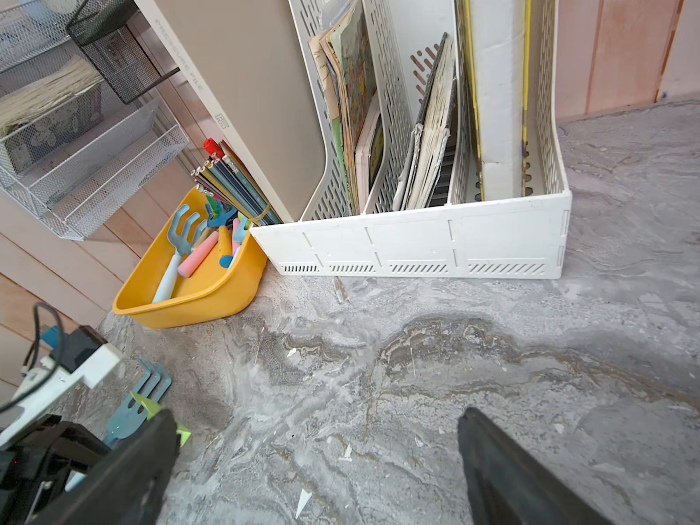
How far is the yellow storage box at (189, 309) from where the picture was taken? 394 mm
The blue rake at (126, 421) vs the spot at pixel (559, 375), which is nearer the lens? The spot at pixel (559, 375)
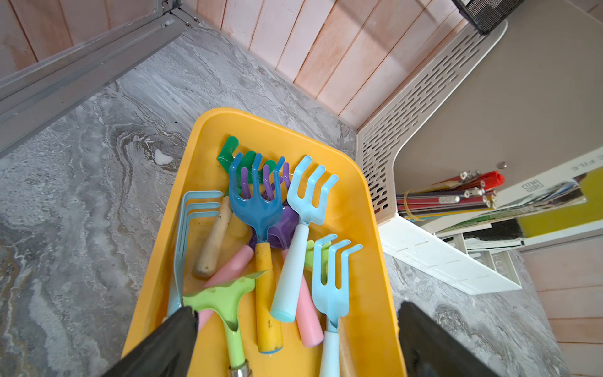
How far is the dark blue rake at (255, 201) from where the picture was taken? 228 mm
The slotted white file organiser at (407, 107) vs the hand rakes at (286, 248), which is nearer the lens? The hand rakes
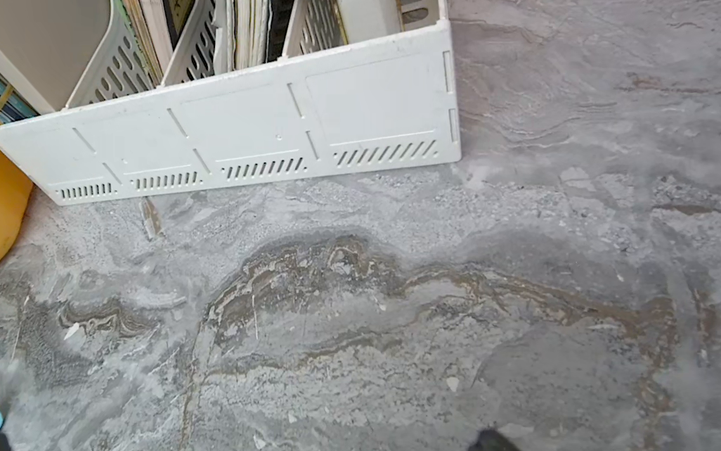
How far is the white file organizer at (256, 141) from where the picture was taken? 298 mm
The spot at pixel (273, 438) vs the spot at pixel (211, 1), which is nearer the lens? The spot at pixel (273, 438)
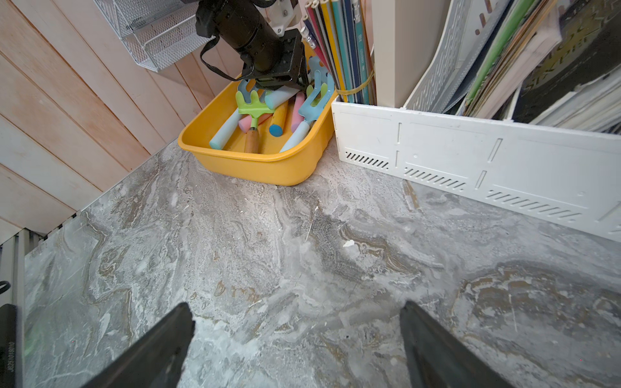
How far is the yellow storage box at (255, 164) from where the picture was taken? 298 mm
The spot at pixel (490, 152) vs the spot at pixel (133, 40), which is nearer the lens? The spot at pixel (490, 152)
